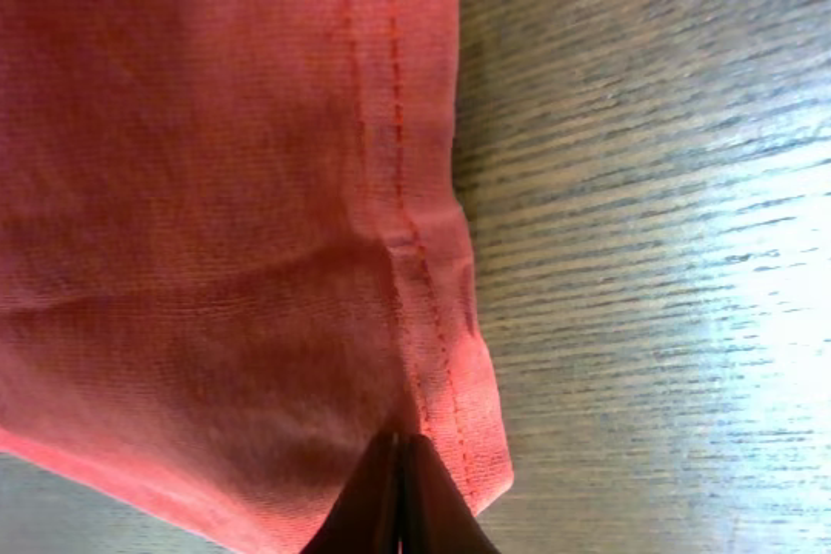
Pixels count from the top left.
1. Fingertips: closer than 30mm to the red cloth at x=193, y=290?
no
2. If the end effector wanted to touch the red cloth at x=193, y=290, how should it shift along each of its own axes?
36mm to the left, 32mm up and 8mm forward
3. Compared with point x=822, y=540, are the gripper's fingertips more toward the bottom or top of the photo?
top
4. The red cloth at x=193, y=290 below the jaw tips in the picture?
no
